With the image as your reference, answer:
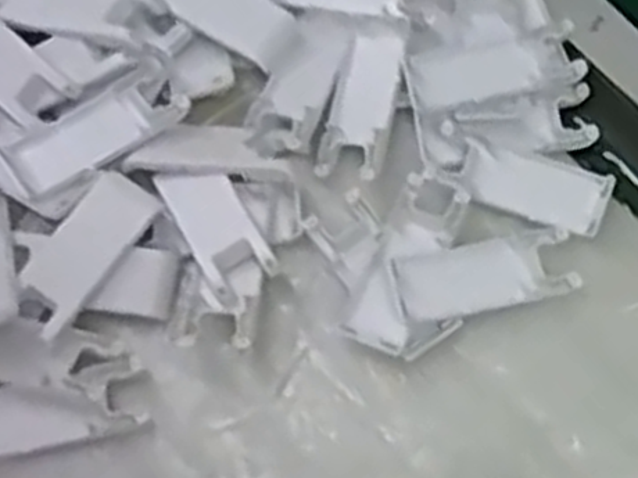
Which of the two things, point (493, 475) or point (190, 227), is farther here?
point (190, 227)

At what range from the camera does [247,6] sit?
68.0cm

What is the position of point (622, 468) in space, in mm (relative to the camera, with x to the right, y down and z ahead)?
(160, 121, 558)

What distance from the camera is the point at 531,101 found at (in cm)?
64.4

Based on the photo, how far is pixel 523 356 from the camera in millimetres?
591

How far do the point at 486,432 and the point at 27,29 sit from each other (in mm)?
362

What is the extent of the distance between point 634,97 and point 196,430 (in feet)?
1.052

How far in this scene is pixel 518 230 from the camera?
0.612 metres

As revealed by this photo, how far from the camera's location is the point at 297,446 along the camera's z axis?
594 millimetres

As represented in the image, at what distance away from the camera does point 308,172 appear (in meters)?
0.656

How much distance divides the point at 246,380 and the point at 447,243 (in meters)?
0.135

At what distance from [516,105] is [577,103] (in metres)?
0.037

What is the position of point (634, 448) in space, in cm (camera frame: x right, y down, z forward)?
(16.7, 11.1, 56.1)

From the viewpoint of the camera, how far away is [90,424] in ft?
1.988

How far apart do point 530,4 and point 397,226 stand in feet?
0.557

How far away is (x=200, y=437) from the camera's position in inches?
24.32

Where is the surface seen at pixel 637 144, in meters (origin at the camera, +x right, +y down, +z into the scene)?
(0.190, -0.057, 0.637)

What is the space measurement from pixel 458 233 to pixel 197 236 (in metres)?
0.147

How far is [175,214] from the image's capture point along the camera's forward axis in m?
0.643
